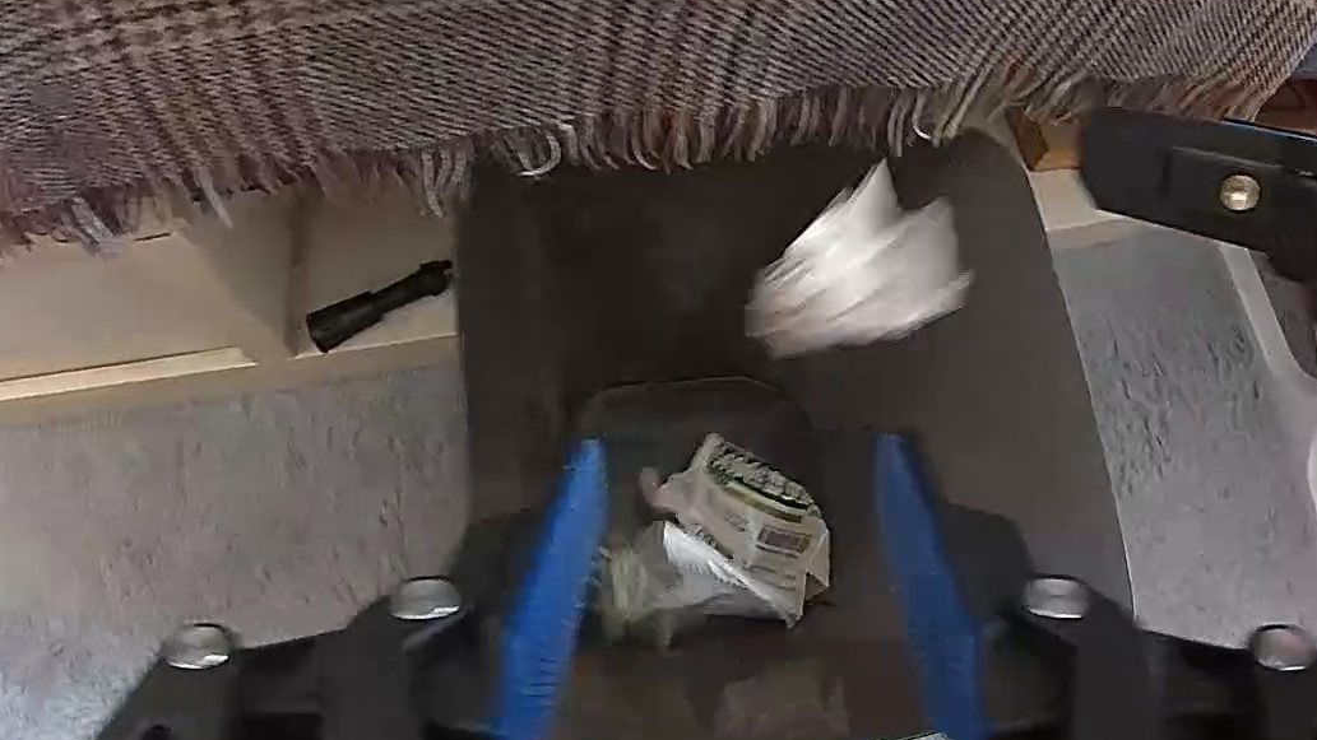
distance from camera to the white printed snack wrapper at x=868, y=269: 24 cm.
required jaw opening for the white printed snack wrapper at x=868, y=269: 5 cm.
